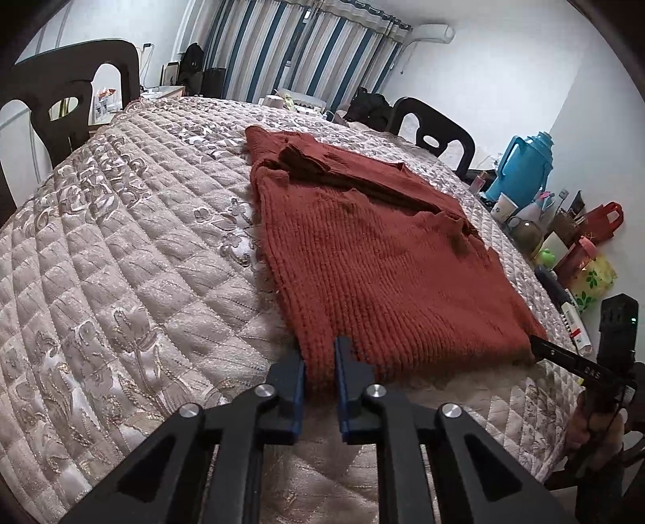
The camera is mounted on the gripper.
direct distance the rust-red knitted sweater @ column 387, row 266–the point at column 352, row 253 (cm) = 2.8
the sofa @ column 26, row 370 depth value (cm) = Not found.
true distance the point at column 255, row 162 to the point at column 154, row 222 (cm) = 11.5
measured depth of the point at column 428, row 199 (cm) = 30.0
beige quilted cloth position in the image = column 121, row 262
